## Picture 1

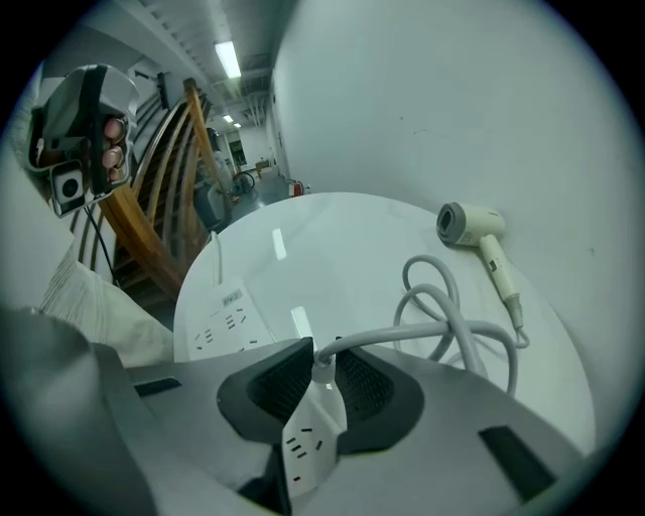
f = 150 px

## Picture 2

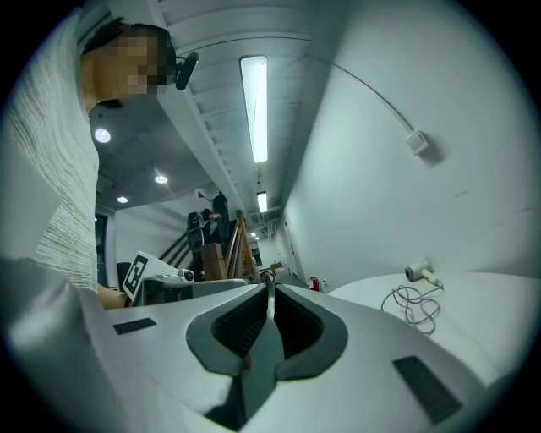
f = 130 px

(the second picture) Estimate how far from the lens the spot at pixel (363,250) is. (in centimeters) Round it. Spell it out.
Eighty-six centimetres
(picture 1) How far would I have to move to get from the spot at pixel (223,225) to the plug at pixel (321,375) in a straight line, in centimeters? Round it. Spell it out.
Two hundred fourteen centimetres
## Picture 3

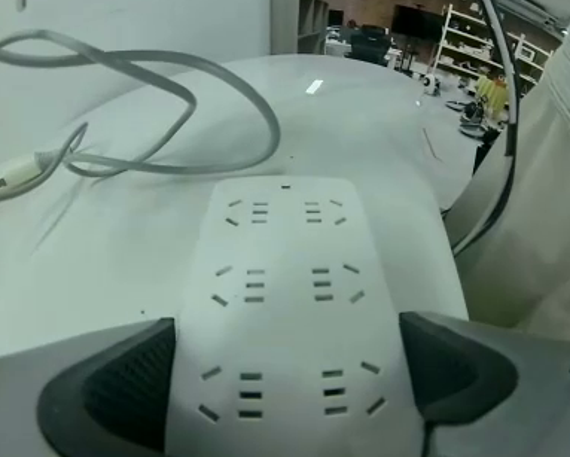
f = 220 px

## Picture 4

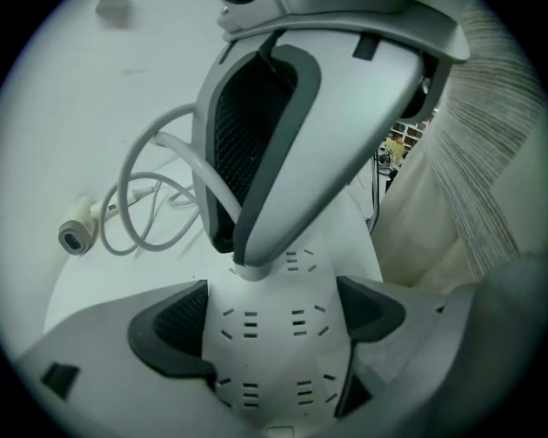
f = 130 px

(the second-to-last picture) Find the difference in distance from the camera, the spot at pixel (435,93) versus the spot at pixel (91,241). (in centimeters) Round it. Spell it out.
Two hundred twenty-eight centimetres
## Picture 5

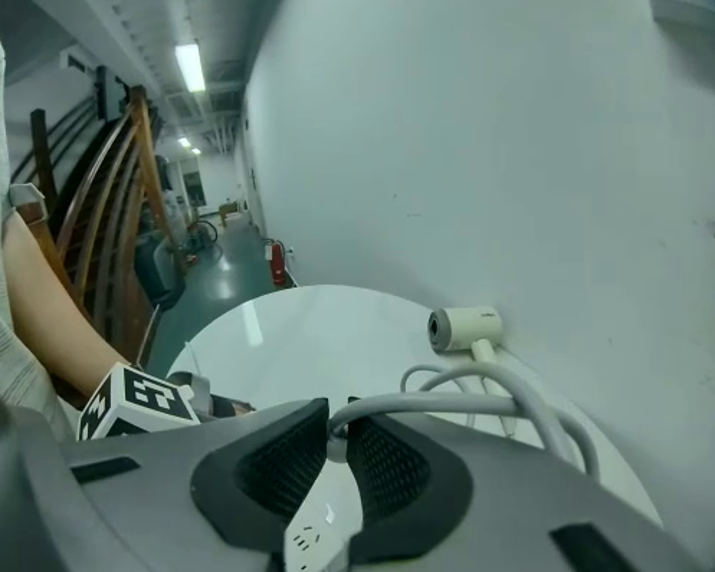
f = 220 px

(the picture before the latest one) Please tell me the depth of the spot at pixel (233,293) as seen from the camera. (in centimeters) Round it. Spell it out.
Eight centimetres
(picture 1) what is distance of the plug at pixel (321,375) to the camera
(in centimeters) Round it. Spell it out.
Twelve centimetres
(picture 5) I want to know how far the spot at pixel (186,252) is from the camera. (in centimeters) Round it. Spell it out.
Two hundred forty centimetres
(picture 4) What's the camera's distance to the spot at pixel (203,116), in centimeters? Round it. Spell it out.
Seven centimetres
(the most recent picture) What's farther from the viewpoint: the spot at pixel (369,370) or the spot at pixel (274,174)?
The spot at pixel (274,174)
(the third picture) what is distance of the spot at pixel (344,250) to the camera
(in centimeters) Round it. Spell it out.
Eleven centimetres
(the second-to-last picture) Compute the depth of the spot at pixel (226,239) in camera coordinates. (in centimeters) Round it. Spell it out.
Nine centimetres
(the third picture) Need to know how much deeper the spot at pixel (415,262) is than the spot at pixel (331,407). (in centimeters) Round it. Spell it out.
Five centimetres
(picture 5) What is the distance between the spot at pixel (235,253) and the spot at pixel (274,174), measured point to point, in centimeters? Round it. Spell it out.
One hundred fifty-one centimetres
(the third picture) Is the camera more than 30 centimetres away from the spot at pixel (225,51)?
Yes
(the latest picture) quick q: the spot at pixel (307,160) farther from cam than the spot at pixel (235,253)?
No
